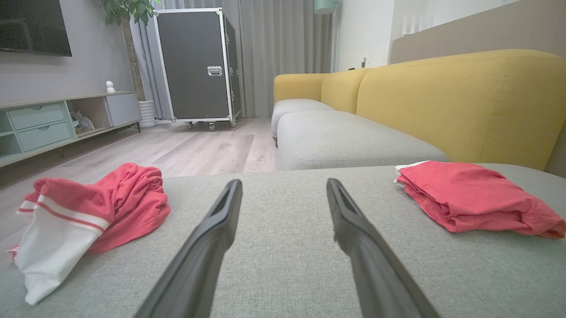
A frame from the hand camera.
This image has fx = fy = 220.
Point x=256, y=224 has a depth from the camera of 31 centimeters.
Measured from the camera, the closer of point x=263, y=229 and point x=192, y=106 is point x=263, y=229.
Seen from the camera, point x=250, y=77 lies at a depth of 350 centimeters.
